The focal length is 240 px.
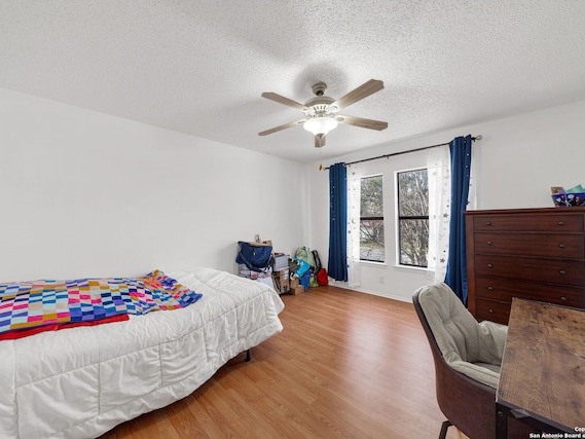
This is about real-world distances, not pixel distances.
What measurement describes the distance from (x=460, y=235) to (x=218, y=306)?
9.86ft

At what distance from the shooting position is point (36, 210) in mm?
2167

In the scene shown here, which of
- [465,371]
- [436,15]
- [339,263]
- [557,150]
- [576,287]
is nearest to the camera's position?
[465,371]

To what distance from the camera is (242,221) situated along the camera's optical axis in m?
3.87

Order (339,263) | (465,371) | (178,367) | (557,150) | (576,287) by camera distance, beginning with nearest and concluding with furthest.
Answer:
(465,371) → (178,367) → (576,287) → (557,150) → (339,263)

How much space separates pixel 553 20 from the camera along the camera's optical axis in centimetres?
144

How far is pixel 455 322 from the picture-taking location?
1457 millimetres

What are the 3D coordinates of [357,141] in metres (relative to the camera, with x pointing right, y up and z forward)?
(0.97, 1.17, 3.69)

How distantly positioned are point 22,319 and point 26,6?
173 cm

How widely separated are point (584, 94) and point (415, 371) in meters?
3.04

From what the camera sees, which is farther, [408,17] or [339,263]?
[339,263]

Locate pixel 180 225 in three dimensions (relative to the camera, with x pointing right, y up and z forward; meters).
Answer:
(-1.45, -0.08, 3.13)

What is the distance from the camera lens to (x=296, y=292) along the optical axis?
4227 mm

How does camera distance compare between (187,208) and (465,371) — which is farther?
(187,208)

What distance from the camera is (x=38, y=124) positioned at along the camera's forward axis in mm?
2193

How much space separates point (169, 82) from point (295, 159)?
9.73 ft

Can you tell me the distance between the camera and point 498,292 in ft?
8.11

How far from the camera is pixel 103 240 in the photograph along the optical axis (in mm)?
2520

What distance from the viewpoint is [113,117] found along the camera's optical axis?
2.62 metres

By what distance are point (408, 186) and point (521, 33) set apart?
8.07 ft

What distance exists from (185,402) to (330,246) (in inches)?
130

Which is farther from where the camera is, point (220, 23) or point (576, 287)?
point (576, 287)

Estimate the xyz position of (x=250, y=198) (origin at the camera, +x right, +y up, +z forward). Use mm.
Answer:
(-696, 335, 4005)
